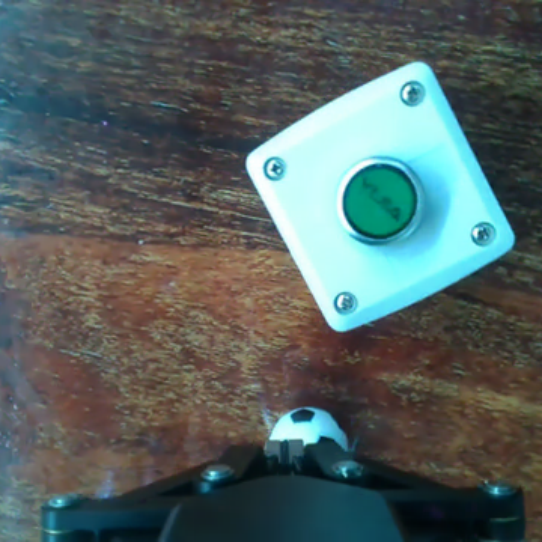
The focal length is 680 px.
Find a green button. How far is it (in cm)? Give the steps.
Location: (378, 200)
Opposite edges: (380, 161), (380, 240)
Apparent size = 240 - 161 = 79 px
True size ≈ 2.5 cm
Distance from the camera = focal length × true size / apparent size = 680 × 2.5 / 79 = 21.5 cm
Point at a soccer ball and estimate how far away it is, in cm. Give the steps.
Location: (306, 423)
Opposite edges: (277, 422), (340, 429)
Apparent size = √((340 - 277)² + (429 - 422)²) = 63 px
True size ≈ 2.8 cm
Distance from the camera = focal length × true size / apparent size = 680 × 2.8 / 63 = 30.2 cm
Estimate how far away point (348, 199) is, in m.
0.220
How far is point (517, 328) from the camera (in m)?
0.304
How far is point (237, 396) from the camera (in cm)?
31.9
